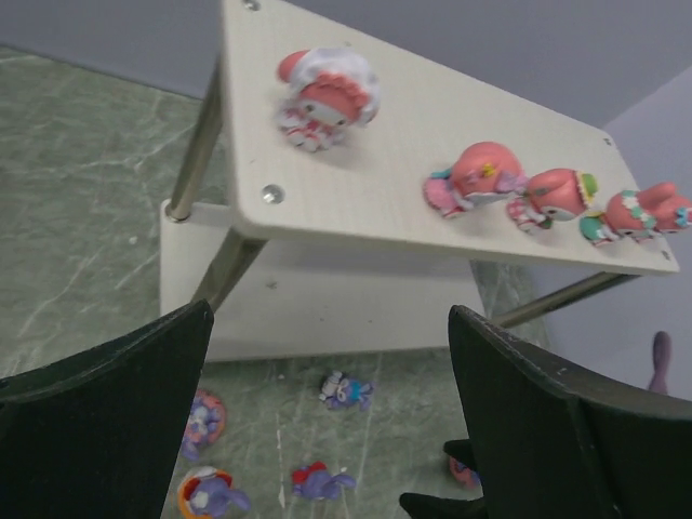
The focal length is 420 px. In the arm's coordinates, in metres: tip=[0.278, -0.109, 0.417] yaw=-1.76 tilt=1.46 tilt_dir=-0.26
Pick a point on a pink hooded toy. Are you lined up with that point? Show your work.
Pink hooded toy: pixel (654, 211)
Going straight down, the gripper lands at: (150, 451)
Error right in the image ≈ 0.299 m
Error up in the image ≈ 0.161 m
Image right, in the arm's axes = (cos(yaw), sin(yaw)) = (cos(-1.76), sin(-1.76)) = (-0.188, -0.982)
Image up, in the arm's axes = (-sin(yaw), cos(yaw)) = (0.982, -0.188)
Move = error right × image right + error up × image up = 0.299 × (-0.188, -0.982) + 0.161 × (0.982, -0.188) = (0.102, -0.324) m
Goal = tip + move = (0.278, -0.109) + (0.102, -0.324) = (0.380, -0.433) m
Distance to move = √(0.102² + (-0.324)²) = 0.340 m
Lined up (within 0.02 m)? 0.340 ≥ 0.02, so no
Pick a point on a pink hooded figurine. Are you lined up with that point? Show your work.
Pink hooded figurine: pixel (332, 81)
Going straight down, the gripper lands at: (150, 451)
Error right in the image ≈ -0.002 m
Error up in the image ≈ 0.128 m
Image right, in the arm's axes = (cos(yaw), sin(yaw)) = (cos(-1.76), sin(-1.76)) = (-0.188, -0.982)
Image up, in the arm's axes = (-sin(yaw), cos(yaw)) = (0.982, -0.188)
Move = error right × image right + error up × image up = -0.002 × (-0.188, -0.982) + 0.128 × (0.982, -0.188) = (0.126, -0.022) m
Goal = tip + move = (0.278, -0.109) + (0.126, -0.022) = (0.404, -0.131) m
Distance to move = √(0.126² + (-0.022)²) = 0.128 m
Lined up (within 0.02 m)? 0.128 ≥ 0.02, so no
